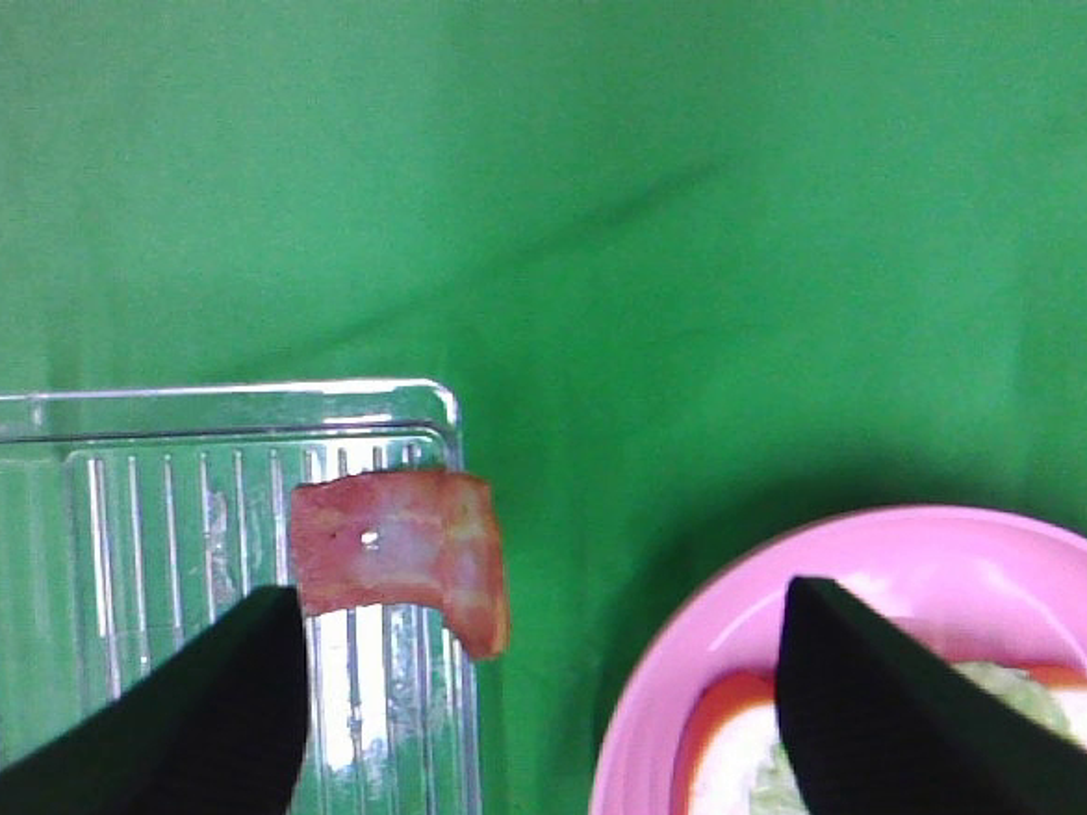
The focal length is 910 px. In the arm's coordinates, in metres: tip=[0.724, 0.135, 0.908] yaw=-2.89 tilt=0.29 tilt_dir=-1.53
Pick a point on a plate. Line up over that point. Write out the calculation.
Plate: pixel (998, 585)
Spot straight below the gripper: (494, 457)
Gap right in the picture ≈ 0.160 m
Gap up in the picture ≈ -0.037 m
Picture right, in the arm's axes = (cos(yaw), sin(yaw)) = (cos(-2.89), sin(-2.89)) = (-0.969, -0.249)
Picture up, in the arm's axes = (-sin(yaw), cos(yaw)) = (0.249, -0.969)
Move = gap right · picture right + gap up · picture up = 0.160 · (-0.969, -0.249) + (-0.037) · (0.249, -0.969) = (-0.164, -0.004) m
Target = tip + move = (0.724, 0.135) + (-0.164, -0.004) = (0.560, 0.131) m
Length of the move = √((-0.164)² + (-0.004)²) = 0.164 m
Lined up before the move (within 0.02 m)? 0.164 ≥ 0.02, so no
